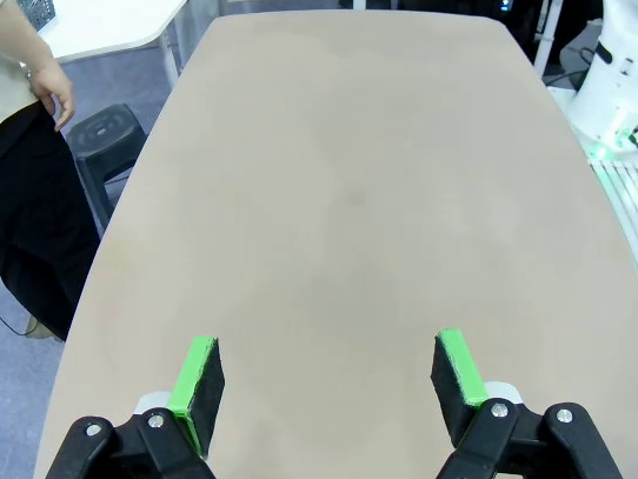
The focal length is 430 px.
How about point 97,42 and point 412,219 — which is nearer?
point 412,219

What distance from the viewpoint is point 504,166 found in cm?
48.4

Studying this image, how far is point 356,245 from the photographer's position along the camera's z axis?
421 mm

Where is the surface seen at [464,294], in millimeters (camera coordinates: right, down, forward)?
(135, 52, 380)

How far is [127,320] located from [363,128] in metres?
0.360

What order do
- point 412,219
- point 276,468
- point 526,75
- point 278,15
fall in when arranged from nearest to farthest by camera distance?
point 276,468 → point 412,219 → point 526,75 → point 278,15

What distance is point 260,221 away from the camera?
1.459 ft

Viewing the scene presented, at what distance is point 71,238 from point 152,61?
209.0 centimetres

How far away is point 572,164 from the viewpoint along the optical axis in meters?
0.485

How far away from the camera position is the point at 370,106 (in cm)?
56.4

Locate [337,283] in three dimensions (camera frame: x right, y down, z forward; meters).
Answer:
(0.017, 0.040, 0.395)

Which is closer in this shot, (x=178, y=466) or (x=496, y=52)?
(x=178, y=466)

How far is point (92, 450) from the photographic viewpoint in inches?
3.15

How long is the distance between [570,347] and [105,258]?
1.562ft

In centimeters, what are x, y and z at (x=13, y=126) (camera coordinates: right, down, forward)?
(-54.4, -19.7, 60.5)

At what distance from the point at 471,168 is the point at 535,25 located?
209.4 cm

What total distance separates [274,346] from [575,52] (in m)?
2.938

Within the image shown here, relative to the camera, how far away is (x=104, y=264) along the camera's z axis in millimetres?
420

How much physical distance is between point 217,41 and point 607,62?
72.4 cm

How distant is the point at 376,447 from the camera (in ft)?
0.991

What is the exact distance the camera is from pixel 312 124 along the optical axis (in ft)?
1.783

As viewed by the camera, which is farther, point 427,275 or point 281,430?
point 427,275

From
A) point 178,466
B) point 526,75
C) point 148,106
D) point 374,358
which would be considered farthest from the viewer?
point 148,106
